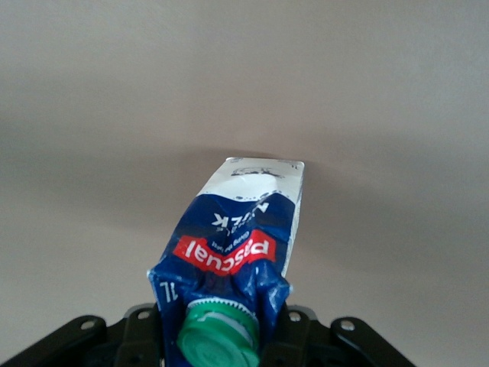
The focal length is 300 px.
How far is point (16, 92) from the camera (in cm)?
31.1
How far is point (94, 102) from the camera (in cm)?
30.9
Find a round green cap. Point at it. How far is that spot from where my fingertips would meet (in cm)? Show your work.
Where the fingertips would meet: pixel (226, 292), depth ≈ 16.4 cm
Round green cap: pixel (218, 336), depth ≈ 10.2 cm
Ahead = object depth - fingertip depth = 10.2 - 16.4 = -6.2 cm
Right of the fingertips ≈ 0.1 cm
Down from the fingertips ≈ -0.7 cm
Straight-line distance = sqrt(ahead^2 + right^2 + down^2) = sqrt((-6.2)^2 + 0.1^2 + (-0.7)^2) = 6.2 cm
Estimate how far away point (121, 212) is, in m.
0.356
